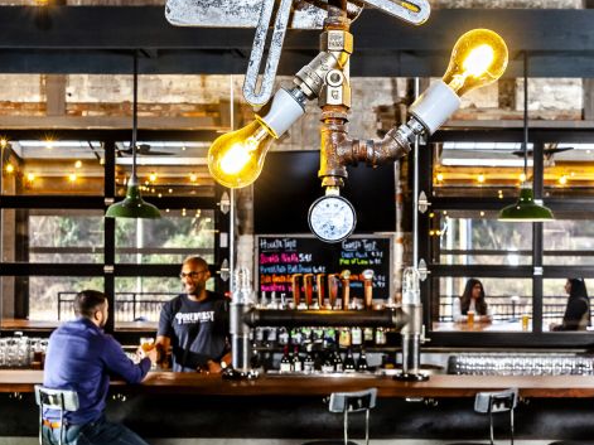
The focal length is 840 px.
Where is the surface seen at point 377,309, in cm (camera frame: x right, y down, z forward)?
(48, 52, 491)

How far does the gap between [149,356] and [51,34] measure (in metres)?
1.97

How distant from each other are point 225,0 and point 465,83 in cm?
85

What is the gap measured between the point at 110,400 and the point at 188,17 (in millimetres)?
2787

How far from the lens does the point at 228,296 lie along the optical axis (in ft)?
22.4

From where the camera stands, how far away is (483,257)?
491 inches

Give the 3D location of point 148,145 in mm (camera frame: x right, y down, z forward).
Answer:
(-1475, -762, 8436)

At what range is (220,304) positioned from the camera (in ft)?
19.1

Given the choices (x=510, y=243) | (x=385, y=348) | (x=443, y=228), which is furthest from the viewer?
(x=510, y=243)

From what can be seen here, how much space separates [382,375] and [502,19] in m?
2.24

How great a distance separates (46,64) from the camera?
4.85m

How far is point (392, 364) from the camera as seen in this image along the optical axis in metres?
6.88

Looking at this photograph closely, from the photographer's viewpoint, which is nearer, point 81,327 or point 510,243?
point 81,327

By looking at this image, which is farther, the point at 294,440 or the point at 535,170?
the point at 535,170

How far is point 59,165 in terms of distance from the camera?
10.5m

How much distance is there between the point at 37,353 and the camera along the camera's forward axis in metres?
6.62

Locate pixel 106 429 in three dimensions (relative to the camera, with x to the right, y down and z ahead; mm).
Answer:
(-980, 1070, 4332)

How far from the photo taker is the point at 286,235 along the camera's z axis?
7.67 m

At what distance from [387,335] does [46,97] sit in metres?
3.89

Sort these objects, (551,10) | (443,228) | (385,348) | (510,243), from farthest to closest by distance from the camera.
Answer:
1. (510,243)
2. (443,228)
3. (385,348)
4. (551,10)

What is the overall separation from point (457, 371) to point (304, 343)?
4.90 feet

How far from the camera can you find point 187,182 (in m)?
10.3

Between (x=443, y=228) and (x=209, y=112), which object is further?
(x=443, y=228)
